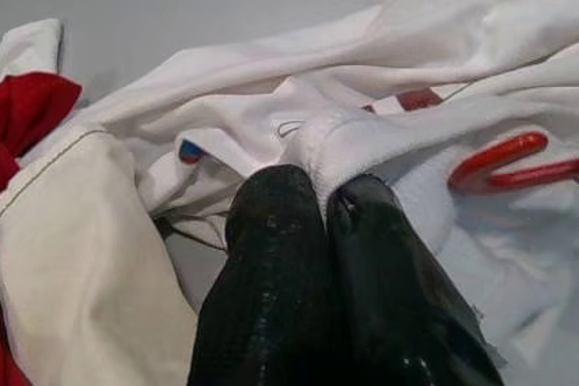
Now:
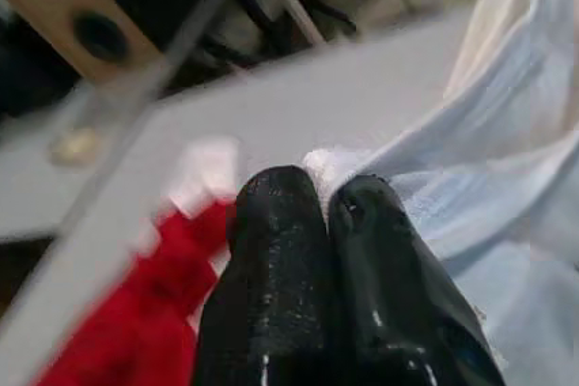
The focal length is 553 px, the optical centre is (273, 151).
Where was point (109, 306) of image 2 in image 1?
out of view
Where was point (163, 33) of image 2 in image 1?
out of view
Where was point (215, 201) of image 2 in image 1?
[15, 83]
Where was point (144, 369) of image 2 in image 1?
out of view
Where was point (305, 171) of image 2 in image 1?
on the gripper
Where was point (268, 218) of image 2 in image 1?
on the gripper
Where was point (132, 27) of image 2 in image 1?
out of view
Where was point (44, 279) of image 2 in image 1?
out of view
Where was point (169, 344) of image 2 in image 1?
out of view
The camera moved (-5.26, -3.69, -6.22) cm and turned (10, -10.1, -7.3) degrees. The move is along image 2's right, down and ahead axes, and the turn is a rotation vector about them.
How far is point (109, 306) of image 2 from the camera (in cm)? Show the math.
In image 1: out of view, so can't triangulate
Depth ≈ 39.6 cm
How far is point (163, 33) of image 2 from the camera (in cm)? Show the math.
In image 1: out of view, so can't triangulate
Depth ≈ 91.2 cm
